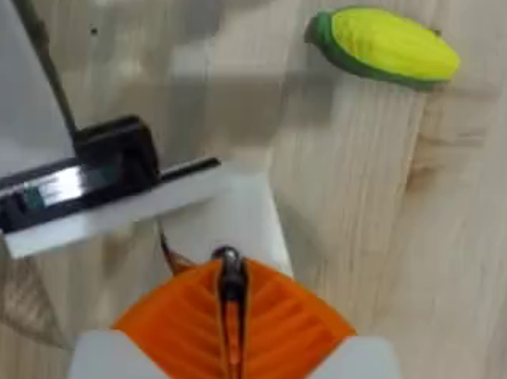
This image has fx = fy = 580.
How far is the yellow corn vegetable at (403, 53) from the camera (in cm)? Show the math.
Real size ~ 9.0 cm
Opposite edges: (311, 22), (456, 71)
Size in pixels = sqrt((456 - 311)**2 + (71 - 22)**2) = 153 px
Depth = focal length * real size / size in pixels = 580 * 9.0 / 153 = 34.1 cm
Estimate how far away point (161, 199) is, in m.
0.181
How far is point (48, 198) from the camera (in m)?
0.174
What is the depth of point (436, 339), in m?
0.415
